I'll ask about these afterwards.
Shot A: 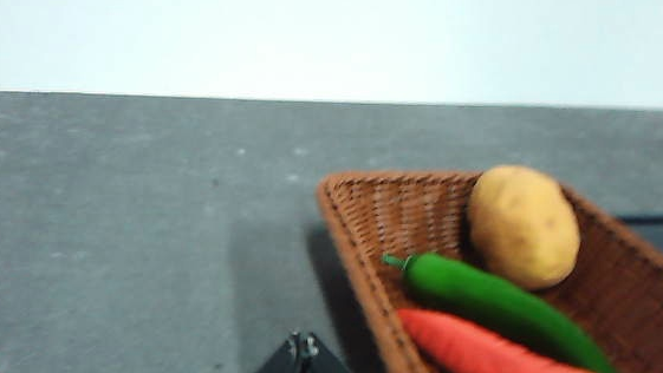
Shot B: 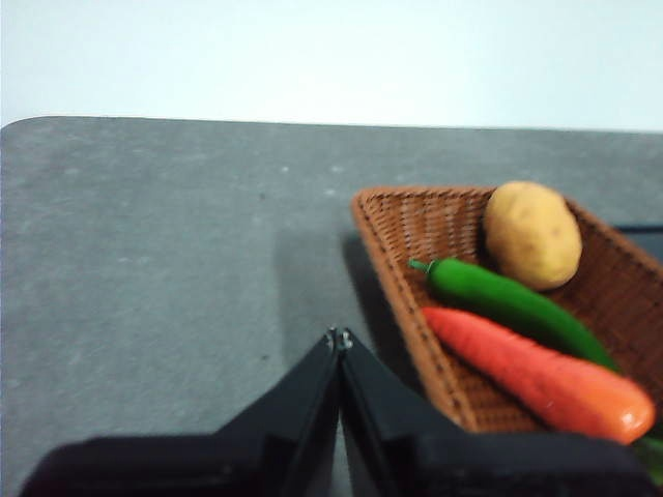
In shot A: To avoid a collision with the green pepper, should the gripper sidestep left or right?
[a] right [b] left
[b] left
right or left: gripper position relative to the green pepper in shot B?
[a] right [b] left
[b] left
